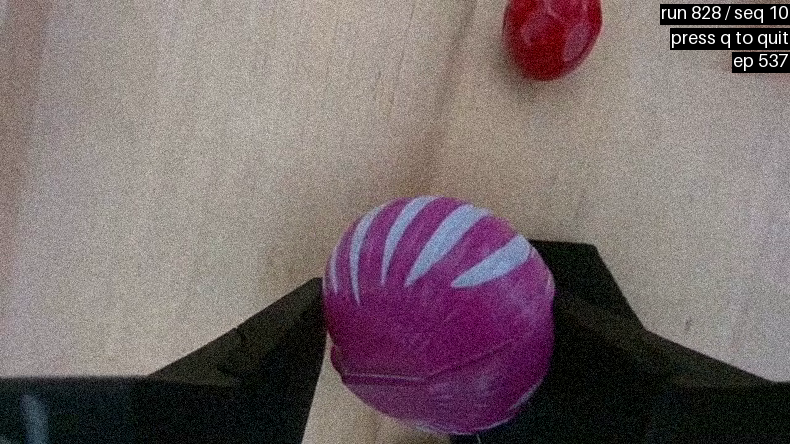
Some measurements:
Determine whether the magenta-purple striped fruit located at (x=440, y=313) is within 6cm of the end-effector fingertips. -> yes
